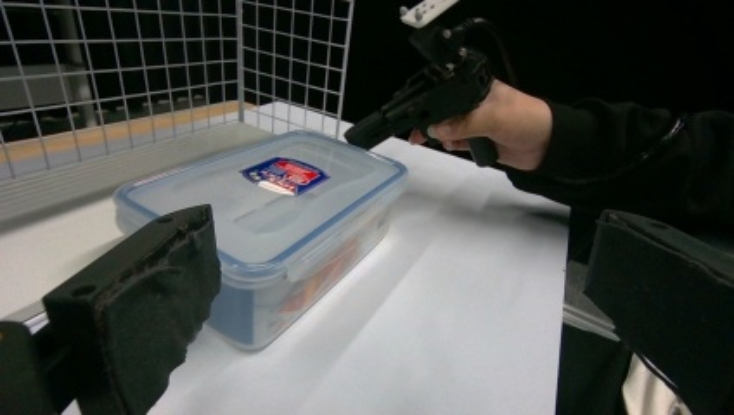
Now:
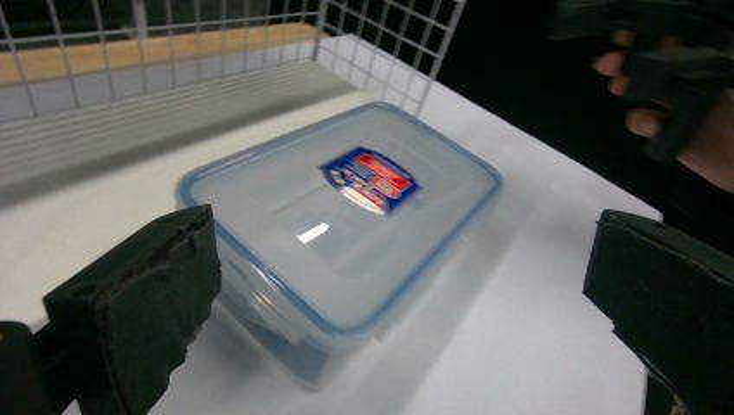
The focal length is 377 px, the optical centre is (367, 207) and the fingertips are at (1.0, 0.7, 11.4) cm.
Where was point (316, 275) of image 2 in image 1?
[233, 236]
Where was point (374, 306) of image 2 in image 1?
[284, 249]
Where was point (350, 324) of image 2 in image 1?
[262, 260]
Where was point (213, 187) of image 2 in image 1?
[148, 191]
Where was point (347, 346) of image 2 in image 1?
[264, 280]
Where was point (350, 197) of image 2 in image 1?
[265, 187]
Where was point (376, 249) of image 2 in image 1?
[287, 217]
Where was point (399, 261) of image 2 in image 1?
[307, 222]
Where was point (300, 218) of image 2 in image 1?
[221, 203]
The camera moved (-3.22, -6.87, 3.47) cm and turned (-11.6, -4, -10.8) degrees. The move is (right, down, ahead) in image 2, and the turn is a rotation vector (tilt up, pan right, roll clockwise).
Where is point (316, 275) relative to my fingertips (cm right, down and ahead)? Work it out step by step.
In image 1: (233, 236)
Lens distortion: small
With the camera's turn undone = (233, 236) rotated by (11.6, 4, 10.8) degrees = (265, 137)
Disparity in y = 137 - 275 = -138 px
Pixels from centre = 137 - 207 = -70 px
Depth = (focal length * move down - pixels from centre * move ahead) / disparity = (377 * (-6.87) - (-70) * 3.47) / (-138) = (-2589.99 - (-242.9)) / (-138) = -2347.09 / (-138) = 17.0 cm
Right of the camera = (x - centre x) * depth / focal length = (316 - 367) * 17.0 / 377 = -2.3 cm
Down from the camera = (y - centre y) * depth / focal length = (275 - 207) * 17.0 / 377 = 3.1 cm
From the fingertips = (right, down, depth) - fingertips = (-2.3, 3.1, 17.0) - (1.0, 0.7, 11.4) = (-3.3, 2.4, 5.6) cm
Would the fingertips close on that exact spot? no
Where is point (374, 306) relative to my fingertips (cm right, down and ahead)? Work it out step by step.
In image 1: (284, 249)
Lens distortion: small
With the camera's turn undone = (284, 249) rotated by (11.6, 4, 10.8) degrees = (312, 159)
Disparity in y = 159 - 306 = -147 px
Pixels from centre = 159 - 207 = -48 px
Depth = (focal length * move down - pixels from centre * move ahead) / disparity = (377 * (-6.87) - (-48) * 3.47) / (-147) = (-2589.99 - (-166.56)) / (-147) = -2423.43 / (-147) = 16.5 cm
Right of the camera = (x - centre x) * depth / focal length = (374 - 367) * 16.5 / 377 = 0.3 cm
Down from the camera = (y - centre y) * depth / focal length = (306 - 207) * 16.5 / 377 = 4.3 cm
From the fingertips = (right, down, depth) - fingertips = (0.3, 4.3, 16.5) - (1.0, 0.7, 11.4) = (-0.7, 3.6, 5.1) cm
Would the fingertips close on that exact spot? no
